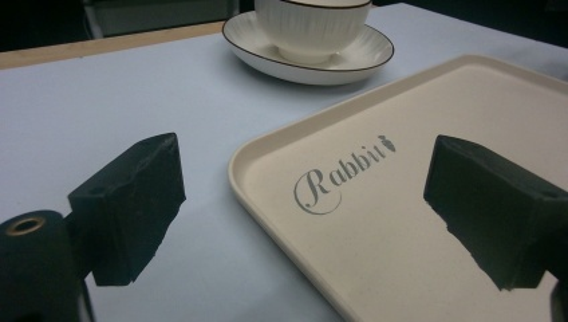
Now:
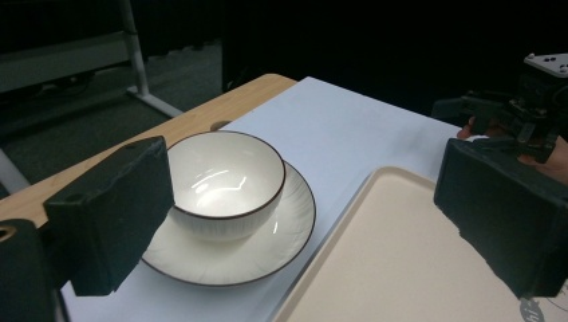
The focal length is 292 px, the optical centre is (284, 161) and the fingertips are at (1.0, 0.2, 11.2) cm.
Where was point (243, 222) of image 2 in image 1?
[327, 15]
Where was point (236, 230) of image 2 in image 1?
[319, 25]
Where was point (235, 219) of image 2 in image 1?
[320, 9]
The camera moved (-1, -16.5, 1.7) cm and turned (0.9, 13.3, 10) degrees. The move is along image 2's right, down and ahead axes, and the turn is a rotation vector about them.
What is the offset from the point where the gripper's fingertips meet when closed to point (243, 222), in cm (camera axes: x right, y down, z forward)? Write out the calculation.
Match in image 1: (327, 15)
Lens distortion: small
Corrected for the turn = (327, 15) rotated by (-0.9, -13.3, -10) degrees = (234, 21)
Disparity in y = 21 − 222 = -201 px
Pixels from centre = 21 − 161 = -140 px
Depth = (focal length × move down − pixels from centre × move ahead) / disparity = (292 × (-16.5) − (-140) × 1.7) / (-201) = (-4818 − (-238)) / (-201) = -4580 / (-201) = 22.8 cm
Right of the camera = (x − centre x) × depth / focal length = (243 − 284) × 22.8 / 292 = -3.2 cm
Down from the camera = (y − centre y) × depth / focal length = (222 − 161) × 22.8 / 292 = 4.8 cm
From the fingertips = (right, down, depth) − fingertips = (-3.2, 4.8, 22.8) − (1.0, 0.2, 11.2) = (-4.2, 4.6, 11.6) cm
If I closed now, would that point be between the fingertips? no
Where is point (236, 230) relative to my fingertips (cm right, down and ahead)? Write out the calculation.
Match in image 1: (319, 25)
Lens distortion: small
Corrected for the turn = (319, 25) rotated by (-0.9, -13.3, -10) degrees = (227, 31)
Disparity in y = 31 − 230 = -199 px
Pixels from centre = 31 − 161 = -130 px
Depth = (focal length × move down − pixels from centre × move ahead) / disparity = (292 × (-16.5) − (-130) × 1.7) / (-199) = (-4818 − (-221)) / (-199) = -4597 / (-199) = 23.1 cm
Right of the camera = (x − centre x) × depth / focal length = (236 − 284) × 23.1 / 292 = -3.8 cm
Down from the camera = (y − centre y) × depth / focal length = (230 − 161) × 23.1 / 292 = 5.5 cm
From the fingertips = (right, down, depth) − fingertips = (-3.8, 5.5, 23.1) − (1.0, 0.2, 11.2) = (-4.8, 5.3, 11.9) cm
If I closed now, would that point be between the fingertips? no
